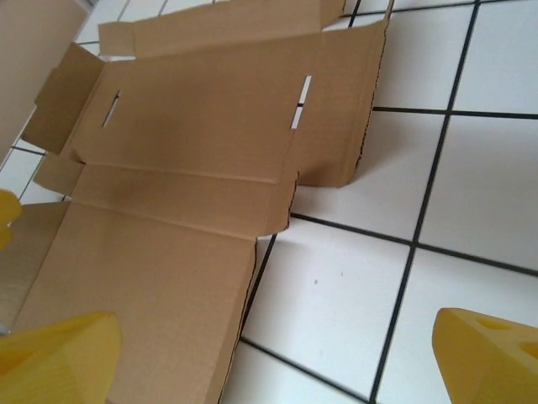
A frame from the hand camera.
Relative to the jaws, the side-to-side position of the cardboard located at (178,153) is ten centimetres left.
Depth-wise, along the approach, the cardboard located at (178,153) lies in front of the fingers by twenty-six centimetres.
